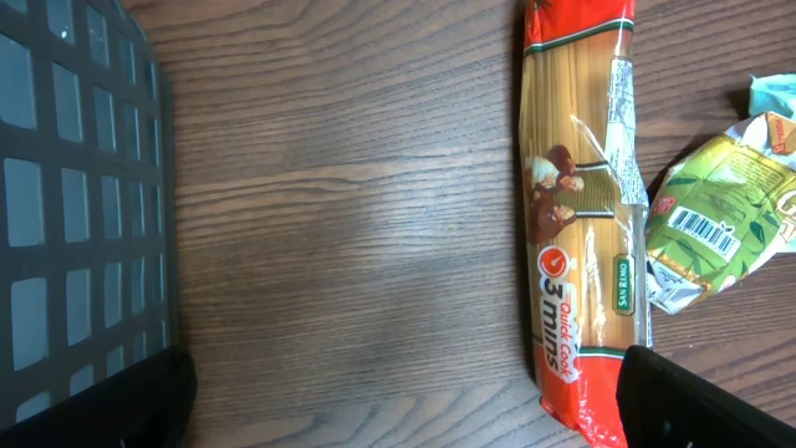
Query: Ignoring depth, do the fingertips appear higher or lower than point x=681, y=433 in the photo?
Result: Higher.
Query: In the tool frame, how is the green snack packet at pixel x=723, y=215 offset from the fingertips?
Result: 0.193 metres right / 0.027 metres down / 0.145 metres forward.
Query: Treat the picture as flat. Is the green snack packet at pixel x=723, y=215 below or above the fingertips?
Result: Above.
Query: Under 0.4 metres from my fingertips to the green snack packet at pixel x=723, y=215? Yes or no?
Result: Yes.
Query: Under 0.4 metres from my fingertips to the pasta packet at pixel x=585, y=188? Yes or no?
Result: Yes.
